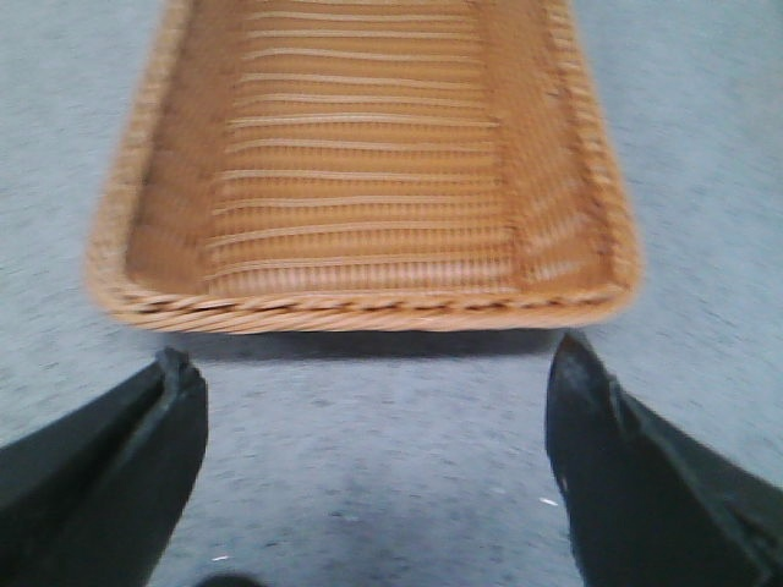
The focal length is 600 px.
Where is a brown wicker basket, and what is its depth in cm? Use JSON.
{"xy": [338, 164], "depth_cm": 36.3}
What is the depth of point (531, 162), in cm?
34.6
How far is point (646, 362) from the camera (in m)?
0.320
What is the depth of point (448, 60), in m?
0.425
